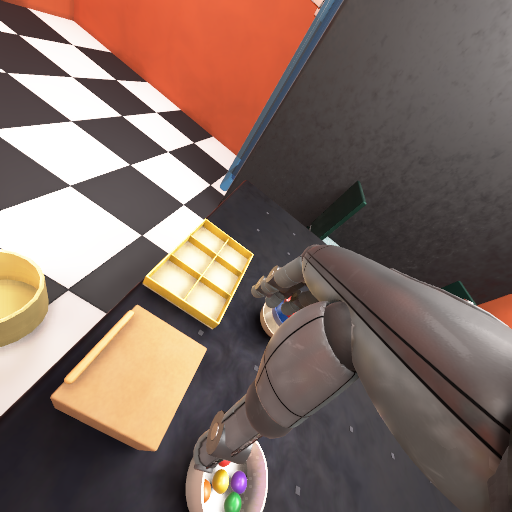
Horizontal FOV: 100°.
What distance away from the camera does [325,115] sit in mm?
1342

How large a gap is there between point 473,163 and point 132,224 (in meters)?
2.15

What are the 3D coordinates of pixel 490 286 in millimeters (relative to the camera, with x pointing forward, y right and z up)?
(1683, 1866, -243)

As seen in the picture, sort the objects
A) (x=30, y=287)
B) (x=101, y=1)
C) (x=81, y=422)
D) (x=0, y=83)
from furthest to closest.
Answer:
1. (x=101, y=1)
2. (x=0, y=83)
3. (x=30, y=287)
4. (x=81, y=422)

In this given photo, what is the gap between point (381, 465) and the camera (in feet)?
1.70

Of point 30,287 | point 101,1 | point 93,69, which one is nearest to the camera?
point 30,287

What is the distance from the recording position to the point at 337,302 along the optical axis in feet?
0.29

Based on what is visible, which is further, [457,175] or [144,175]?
[144,175]

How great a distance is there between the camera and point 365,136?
4.420 ft

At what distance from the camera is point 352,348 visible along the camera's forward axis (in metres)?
0.07

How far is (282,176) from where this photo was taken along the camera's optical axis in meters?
1.64

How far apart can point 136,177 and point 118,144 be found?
0.38 m

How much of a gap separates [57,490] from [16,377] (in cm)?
81.8

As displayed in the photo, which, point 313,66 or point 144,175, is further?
point 144,175

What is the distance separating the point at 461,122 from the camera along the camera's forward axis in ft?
3.90

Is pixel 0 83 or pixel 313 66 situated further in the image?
pixel 0 83

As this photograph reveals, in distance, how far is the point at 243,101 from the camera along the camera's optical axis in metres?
2.49

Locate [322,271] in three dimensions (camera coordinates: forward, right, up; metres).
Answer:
(0.108, 0.034, -0.008)

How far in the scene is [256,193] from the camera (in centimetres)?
96.5

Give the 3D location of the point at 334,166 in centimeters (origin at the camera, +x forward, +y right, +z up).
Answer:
(149.7, 55.6, 63.3)

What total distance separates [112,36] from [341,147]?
122.12 inches

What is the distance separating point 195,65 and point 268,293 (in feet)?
10.51

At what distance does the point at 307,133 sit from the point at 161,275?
1406 mm
